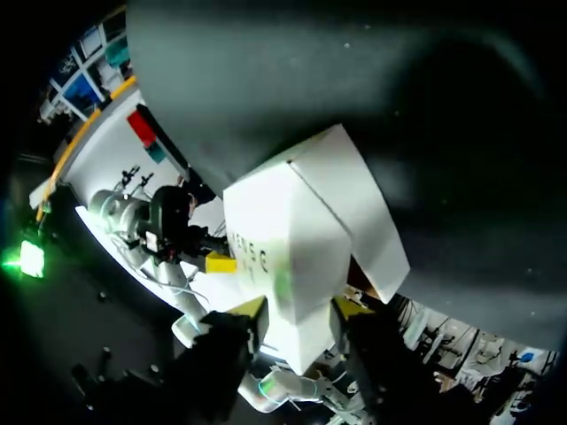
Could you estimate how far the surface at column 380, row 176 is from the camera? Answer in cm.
10.1 cm
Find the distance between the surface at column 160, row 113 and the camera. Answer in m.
0.363 m
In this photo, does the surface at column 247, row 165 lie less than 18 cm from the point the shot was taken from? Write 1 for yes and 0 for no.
0
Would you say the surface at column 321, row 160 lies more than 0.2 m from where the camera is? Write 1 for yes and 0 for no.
0
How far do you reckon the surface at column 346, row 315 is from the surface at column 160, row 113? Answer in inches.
25.0 in
